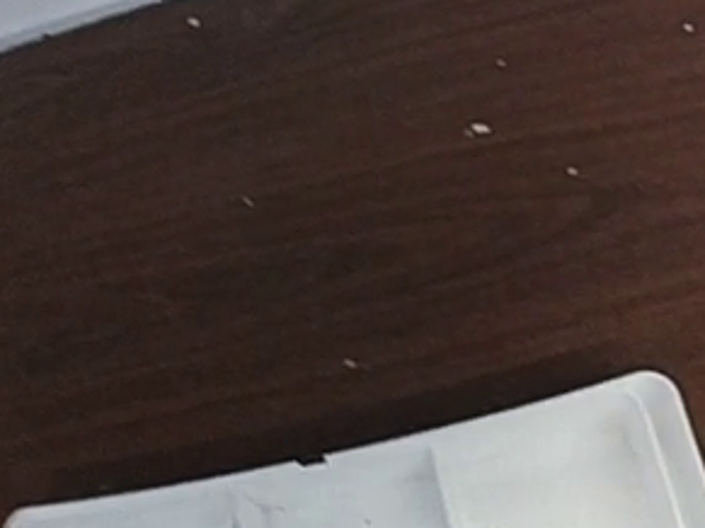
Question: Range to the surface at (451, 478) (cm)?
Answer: 32.7 cm

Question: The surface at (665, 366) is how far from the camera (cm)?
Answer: 33.2 cm

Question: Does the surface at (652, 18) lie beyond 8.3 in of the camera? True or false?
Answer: True

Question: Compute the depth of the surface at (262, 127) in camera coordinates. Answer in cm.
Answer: 45.1 cm

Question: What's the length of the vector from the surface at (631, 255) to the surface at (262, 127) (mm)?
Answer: 213 mm

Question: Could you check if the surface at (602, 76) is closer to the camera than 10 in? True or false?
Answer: False

